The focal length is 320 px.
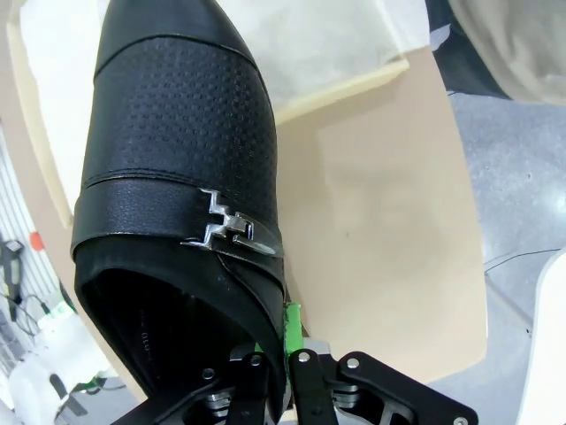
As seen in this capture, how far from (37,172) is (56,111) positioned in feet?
0.341

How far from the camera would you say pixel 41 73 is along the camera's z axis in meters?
0.325

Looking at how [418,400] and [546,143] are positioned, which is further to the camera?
[546,143]

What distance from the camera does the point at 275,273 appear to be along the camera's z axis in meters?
0.117

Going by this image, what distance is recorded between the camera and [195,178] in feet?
0.334

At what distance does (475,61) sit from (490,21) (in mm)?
119

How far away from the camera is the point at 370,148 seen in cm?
33.4

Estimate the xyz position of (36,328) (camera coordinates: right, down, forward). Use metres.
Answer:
(-0.627, 0.273, 0.622)

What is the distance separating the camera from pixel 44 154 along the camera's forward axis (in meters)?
0.336

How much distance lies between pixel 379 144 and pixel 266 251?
26.1 cm

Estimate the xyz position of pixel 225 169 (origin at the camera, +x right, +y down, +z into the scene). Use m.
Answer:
(-0.020, -0.018, 0.111)

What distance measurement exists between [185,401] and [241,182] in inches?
3.01

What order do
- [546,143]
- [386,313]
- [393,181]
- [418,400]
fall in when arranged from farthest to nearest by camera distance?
[546,143], [386,313], [393,181], [418,400]

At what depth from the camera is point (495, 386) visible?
1425 millimetres

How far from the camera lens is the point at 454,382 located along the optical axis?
1.439 m

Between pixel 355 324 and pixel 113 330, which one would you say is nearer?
pixel 113 330

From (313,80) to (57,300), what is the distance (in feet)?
2.246

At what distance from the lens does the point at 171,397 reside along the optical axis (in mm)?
86

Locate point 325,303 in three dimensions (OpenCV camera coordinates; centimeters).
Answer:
(5.4, 10.0, 38.9)

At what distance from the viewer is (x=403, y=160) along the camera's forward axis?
1.096ft

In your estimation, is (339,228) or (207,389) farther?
(339,228)

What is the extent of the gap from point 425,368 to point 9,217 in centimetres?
90.1

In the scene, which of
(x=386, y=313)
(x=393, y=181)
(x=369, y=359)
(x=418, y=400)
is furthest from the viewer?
(x=386, y=313)
